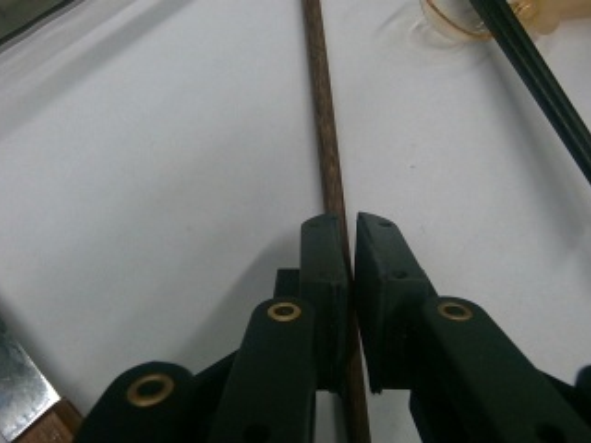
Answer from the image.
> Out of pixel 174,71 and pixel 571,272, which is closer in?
pixel 571,272
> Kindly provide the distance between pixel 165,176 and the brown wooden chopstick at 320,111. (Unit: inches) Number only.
2.1
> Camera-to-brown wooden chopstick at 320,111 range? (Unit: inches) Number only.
5.3
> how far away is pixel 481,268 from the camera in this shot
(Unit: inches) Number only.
4.5
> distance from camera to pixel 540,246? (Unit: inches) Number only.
4.7
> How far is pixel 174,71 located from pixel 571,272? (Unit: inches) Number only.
5.6
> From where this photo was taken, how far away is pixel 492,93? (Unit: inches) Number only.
5.6
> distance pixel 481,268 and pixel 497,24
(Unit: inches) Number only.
3.5
